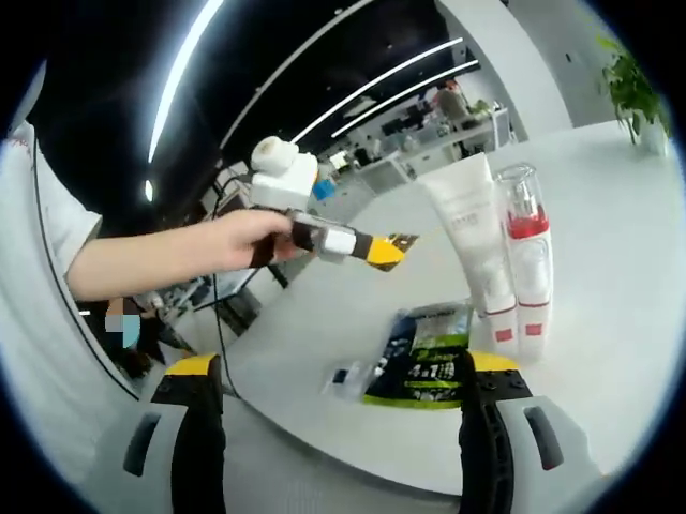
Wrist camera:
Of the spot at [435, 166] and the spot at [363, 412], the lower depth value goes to the spot at [363, 412].
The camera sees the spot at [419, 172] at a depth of 226 centimetres.
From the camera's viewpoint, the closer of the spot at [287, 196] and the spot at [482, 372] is the spot at [482, 372].
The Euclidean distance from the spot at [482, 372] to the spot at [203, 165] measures 75 centimetres.
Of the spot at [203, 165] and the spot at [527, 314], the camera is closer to the spot at [527, 314].
